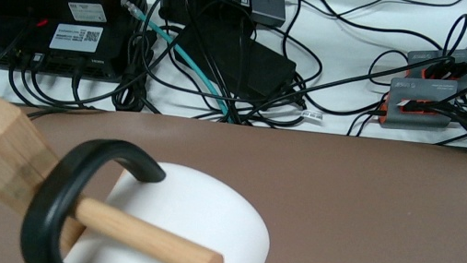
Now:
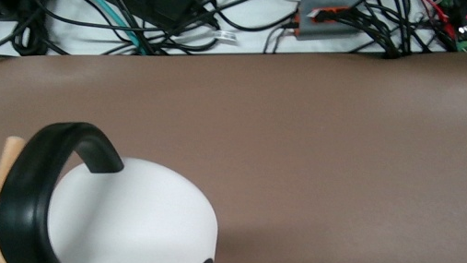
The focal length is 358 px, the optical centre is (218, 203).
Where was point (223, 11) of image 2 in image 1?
[309, 93]
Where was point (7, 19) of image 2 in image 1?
[111, 81]
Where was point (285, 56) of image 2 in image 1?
[368, 141]
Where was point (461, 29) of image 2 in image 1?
out of view
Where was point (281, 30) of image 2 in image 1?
[367, 116]
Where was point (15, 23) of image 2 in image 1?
[117, 84]
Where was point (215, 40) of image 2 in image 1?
[301, 118]
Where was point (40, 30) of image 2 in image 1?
[140, 90]
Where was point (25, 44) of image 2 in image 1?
[122, 102]
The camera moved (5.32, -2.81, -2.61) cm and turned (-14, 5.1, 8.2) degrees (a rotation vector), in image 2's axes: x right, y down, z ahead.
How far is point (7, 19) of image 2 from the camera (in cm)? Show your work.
Match in image 1: (111, 81)
Lens distortion: small
Corrected for the turn = (111, 81) rotated by (14, -5.1, -8.2) degrees = (33, -12)
Shift in y = -12 - 19 = -31 px
Pixels from centre = -12 - 203 = -215 px
Depth = (focal length × move down - pixels from centre × move ahead) / shift = (358 × (-2.81) - (-215) × (-2.61)) / (-31) = (-1005.98 - 561.15) / (-31) = -1567.13 / (-31) = 50.6 cm
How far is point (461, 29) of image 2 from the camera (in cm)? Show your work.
Match in image 1: out of view, so can't triangulate
Depth by eye ≈ 52.8 cm
